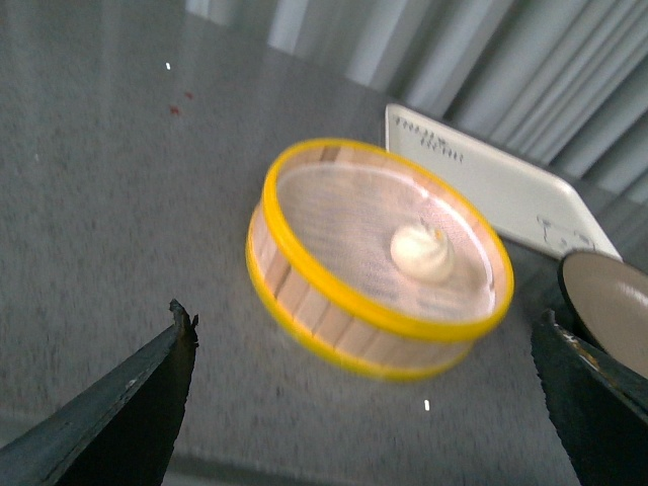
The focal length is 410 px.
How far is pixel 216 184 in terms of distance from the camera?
0.37 meters

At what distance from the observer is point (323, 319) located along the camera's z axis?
260 mm

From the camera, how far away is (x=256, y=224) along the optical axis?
303 millimetres

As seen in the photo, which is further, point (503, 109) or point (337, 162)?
point (503, 109)

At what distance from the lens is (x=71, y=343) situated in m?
0.23

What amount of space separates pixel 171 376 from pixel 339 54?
733 mm

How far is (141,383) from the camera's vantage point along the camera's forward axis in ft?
0.24

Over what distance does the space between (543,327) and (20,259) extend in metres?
0.29

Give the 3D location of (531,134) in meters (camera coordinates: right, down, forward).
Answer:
(0.395, -0.220, 0.764)

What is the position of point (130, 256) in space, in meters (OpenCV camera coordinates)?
(-0.135, 0.005, 0.281)

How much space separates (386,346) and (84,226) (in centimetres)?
22.6

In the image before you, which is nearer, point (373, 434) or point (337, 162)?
point (373, 434)

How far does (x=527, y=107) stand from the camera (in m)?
0.72

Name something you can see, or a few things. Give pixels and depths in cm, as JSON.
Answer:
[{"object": "grey table", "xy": [111, 203], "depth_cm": 31.1}]

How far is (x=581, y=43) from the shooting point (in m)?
0.65

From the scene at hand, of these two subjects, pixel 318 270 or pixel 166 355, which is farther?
pixel 318 270

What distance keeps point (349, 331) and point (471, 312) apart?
0.11m

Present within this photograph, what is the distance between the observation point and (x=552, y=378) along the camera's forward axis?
0.302 ft
